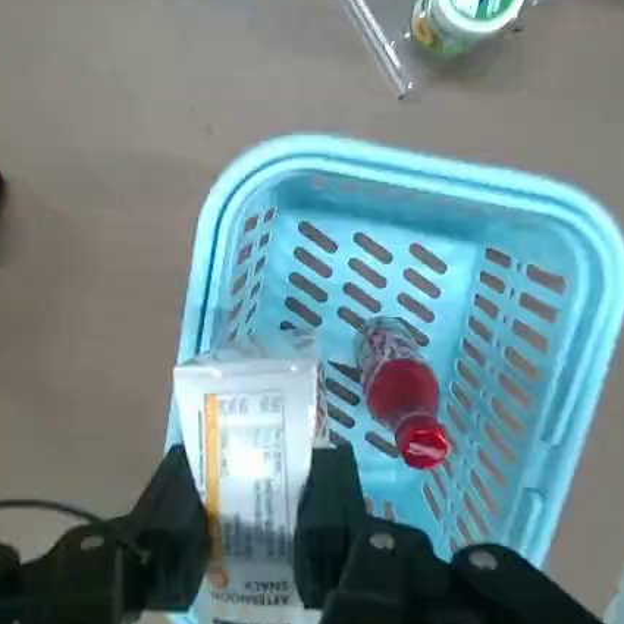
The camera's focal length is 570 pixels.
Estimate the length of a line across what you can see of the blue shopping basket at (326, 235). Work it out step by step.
Real size ≈ 23.3 cm
Edges: (191, 272), (596, 399)
Size in the image = √((596 − 191)² + (399 − 272)²) = 424 px
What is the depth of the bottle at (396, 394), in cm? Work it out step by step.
Real size ≈ 4.8 cm
Edges: (366, 401), (438, 385)
Size in the image = √((438 − 366)² + (401 − 385)²) = 74 px
Depth = focal length × real size ÷ size in the image = 570 × 4.8 ÷ 74 = 37.0 cm
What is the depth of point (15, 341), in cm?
50.6
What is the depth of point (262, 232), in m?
0.406
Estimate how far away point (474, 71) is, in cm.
44.5
